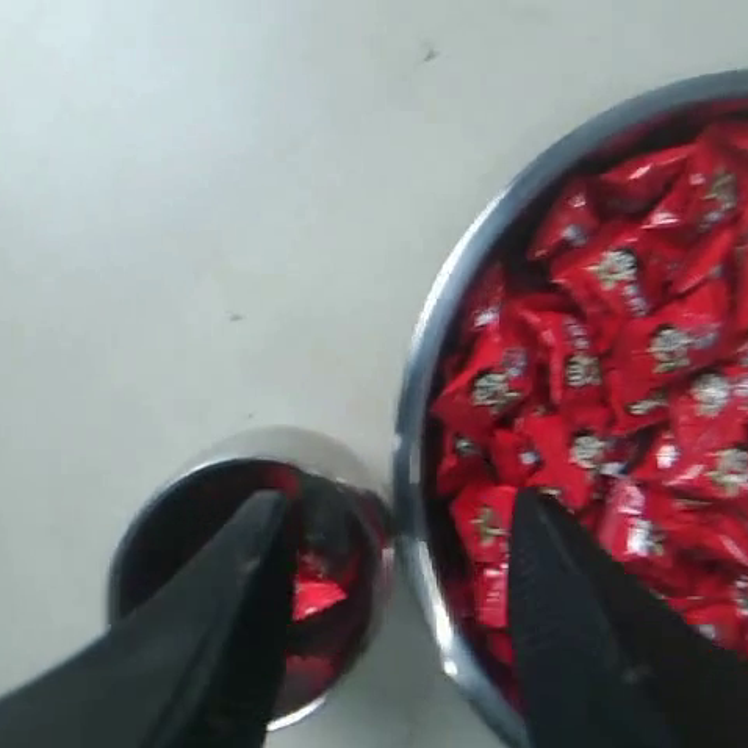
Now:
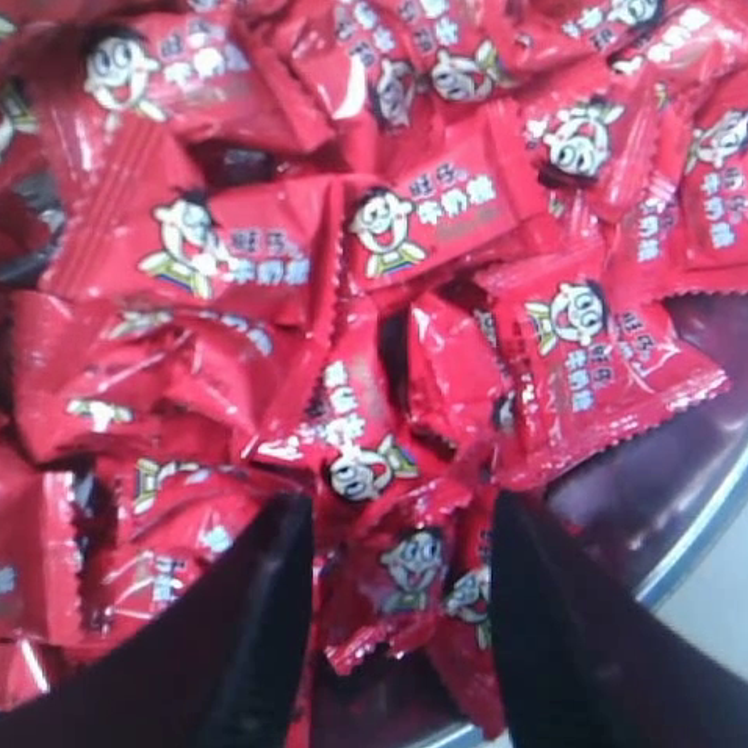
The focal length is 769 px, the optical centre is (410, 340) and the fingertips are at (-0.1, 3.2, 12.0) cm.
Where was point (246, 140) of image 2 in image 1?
out of view
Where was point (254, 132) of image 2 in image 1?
out of view
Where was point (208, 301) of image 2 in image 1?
[734, 498]
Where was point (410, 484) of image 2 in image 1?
out of view
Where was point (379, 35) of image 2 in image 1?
out of view
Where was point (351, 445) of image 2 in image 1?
out of view
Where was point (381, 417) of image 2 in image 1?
out of view
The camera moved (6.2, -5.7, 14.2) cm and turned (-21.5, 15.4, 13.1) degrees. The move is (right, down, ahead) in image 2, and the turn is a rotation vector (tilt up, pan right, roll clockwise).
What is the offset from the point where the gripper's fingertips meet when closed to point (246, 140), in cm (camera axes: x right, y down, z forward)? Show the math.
In image 1: out of view, so can't triangulate
Depth ≈ 12.3 cm
Right of the camera = (x − centre x) × depth ÷ focal length = (246 − 410) × 12.3 ÷ 769 = -2.6 cm
Down from the camera = (y − centre y) × depth ÷ focal length = (140 − 340) × 12.3 ÷ 769 = -3.2 cm
From the fingertips = (right, down, depth) − fingertips = (-2.6, -3.2, 12.3) − (-0.1, 3.2, 12.0) = (-2.5, -6.4, 0.3) cm
Between the fingers? no
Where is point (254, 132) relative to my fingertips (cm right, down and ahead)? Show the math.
In image 1: out of view, so can't triangulate
Depth ≈ 12.2 cm
Right of the camera = (x − centre x) × depth ÷ focal length = (254 − 410) × 12.2 ÷ 769 = -2.5 cm
Down from the camera = (y − centre y) × depth ÷ focal length = (132 − 340) × 12.2 ÷ 769 = -3.3 cm
From the fingertips = (right, down, depth) − fingertips = (-2.5, -3.3, 12.2) − (-0.1, 3.2, 12.0) = (-2.4, -6.5, 0.2) cm
Between the fingers? no
